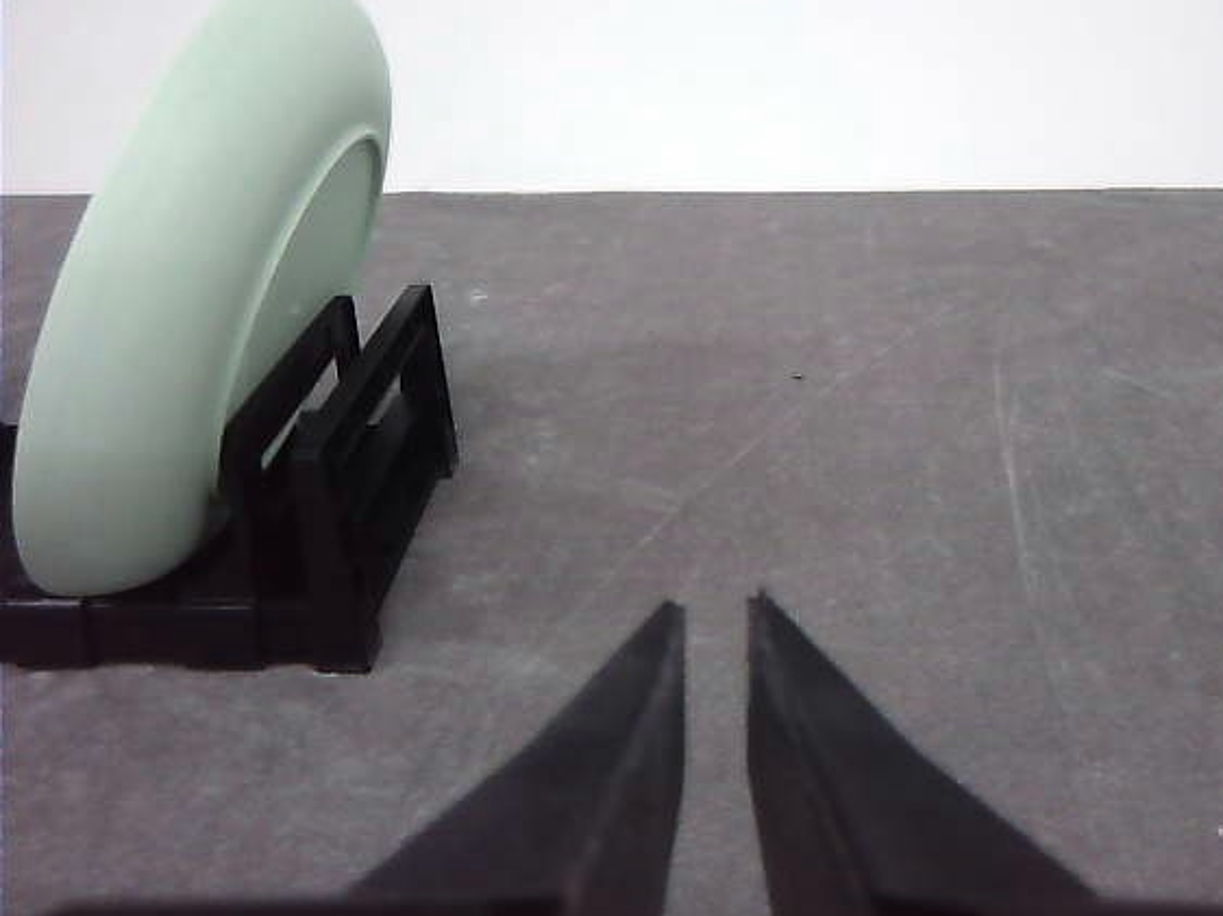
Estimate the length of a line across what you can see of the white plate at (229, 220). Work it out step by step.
Actual span ~ 17.4 cm
Opposite edges: (27, 571), (360, 10)
Apparent span = sqrt((360 - 27)**2 + (571 - 10)**2) = 652 px
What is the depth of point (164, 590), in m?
0.29
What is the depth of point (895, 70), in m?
0.67
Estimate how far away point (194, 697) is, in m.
0.29
